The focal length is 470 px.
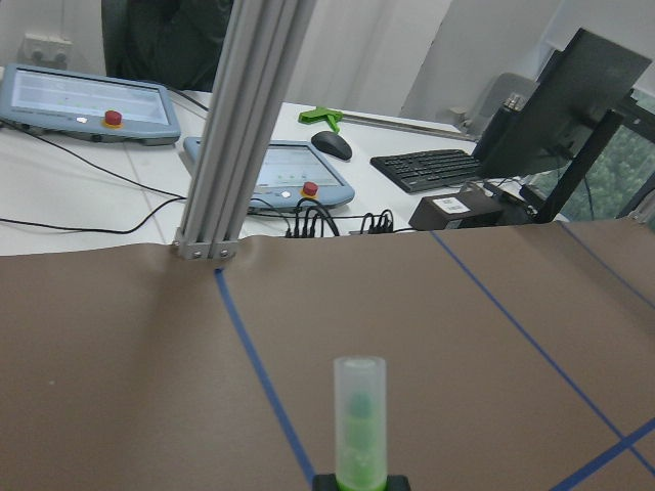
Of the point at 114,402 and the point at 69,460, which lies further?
the point at 114,402

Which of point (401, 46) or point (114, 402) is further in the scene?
point (401, 46)

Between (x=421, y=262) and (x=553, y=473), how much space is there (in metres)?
0.323

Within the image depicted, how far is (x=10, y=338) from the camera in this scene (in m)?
0.393

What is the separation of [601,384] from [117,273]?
0.622 m

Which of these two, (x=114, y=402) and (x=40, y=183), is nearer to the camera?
(x=114, y=402)

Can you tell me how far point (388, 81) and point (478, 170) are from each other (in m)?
1.510

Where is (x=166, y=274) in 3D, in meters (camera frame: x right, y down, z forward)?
(-0.173, 0.029, 0.510)

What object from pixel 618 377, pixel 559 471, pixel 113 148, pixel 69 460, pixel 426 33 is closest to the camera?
pixel 69 460

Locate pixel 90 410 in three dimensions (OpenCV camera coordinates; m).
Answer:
(-0.185, 0.128, 0.370)

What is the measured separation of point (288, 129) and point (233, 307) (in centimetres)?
76.6

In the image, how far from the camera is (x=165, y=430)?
0.379 meters

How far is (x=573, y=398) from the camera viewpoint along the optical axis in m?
0.591

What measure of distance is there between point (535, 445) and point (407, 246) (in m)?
0.330

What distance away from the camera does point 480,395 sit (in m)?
0.537

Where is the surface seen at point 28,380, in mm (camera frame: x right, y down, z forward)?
(-235, 104, 371)

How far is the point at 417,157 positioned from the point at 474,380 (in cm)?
85.4

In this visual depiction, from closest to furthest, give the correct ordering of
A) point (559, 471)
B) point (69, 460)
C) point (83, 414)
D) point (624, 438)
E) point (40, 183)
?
1. point (69, 460)
2. point (83, 414)
3. point (559, 471)
4. point (624, 438)
5. point (40, 183)

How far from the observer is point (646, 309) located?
862 mm

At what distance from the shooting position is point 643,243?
1132 mm

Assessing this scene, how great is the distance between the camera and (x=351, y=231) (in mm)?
901

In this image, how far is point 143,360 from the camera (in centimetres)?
42.1

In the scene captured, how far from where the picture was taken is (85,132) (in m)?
0.819
